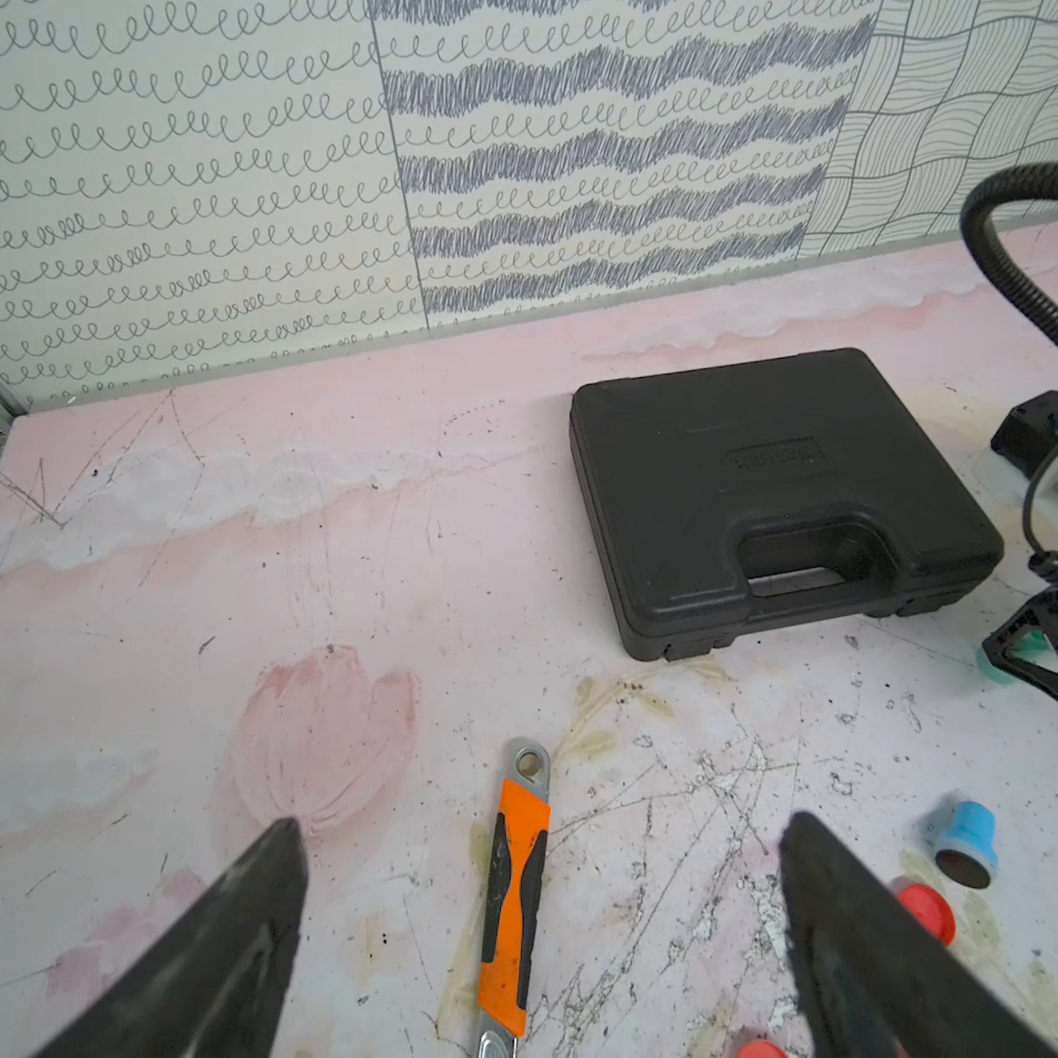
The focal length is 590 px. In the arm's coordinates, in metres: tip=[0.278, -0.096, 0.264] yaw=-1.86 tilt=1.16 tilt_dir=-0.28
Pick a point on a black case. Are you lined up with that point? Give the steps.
Black case: at (770, 472)
Spot straight below the gripper: (555, 979)
Offset right in the picture ≈ 0.141 m
Offset up in the picture ≈ 0.240 m
Picture right, in the arm's axes = (cos(yaw), sin(yaw)) = (cos(-1.86), sin(-1.86)) = (-0.285, -0.958)
Picture up, in the arm's axes = (-sin(yaw), cos(yaw)) = (0.958, -0.285)
Move = offset right × picture right + offset up × picture up = 0.141 × (-0.285, -0.958) + 0.240 × (0.958, -0.285) = (0.190, -0.203) m
Goal = tip + move = (0.278, -0.096) + (0.190, -0.203) = (0.468, -0.299) m
Length of the move = √(0.190² + (-0.203)²) = 0.278 m
Lined up (within 0.02 m)? 0.278 ≥ 0.02, so no
